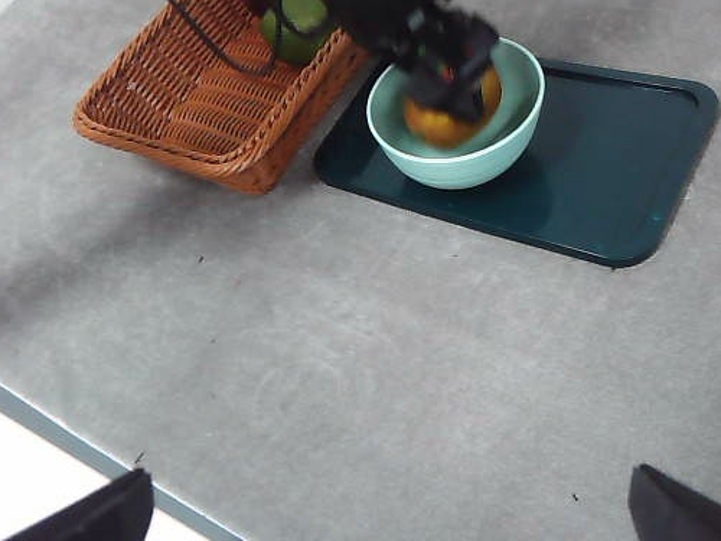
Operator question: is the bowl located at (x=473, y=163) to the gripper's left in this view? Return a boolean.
false
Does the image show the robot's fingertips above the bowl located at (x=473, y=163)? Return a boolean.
False.
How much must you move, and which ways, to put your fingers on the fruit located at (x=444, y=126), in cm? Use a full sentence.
The arm brings its fingertips to the fruit located at (x=444, y=126) by translating the gripper 3.6 cm right, 4.3 cm up and 35.2 cm forward.
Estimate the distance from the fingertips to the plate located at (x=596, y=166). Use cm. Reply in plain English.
Straight-line range from the fingertips to the plate located at (x=596, y=166): 38.3 cm.
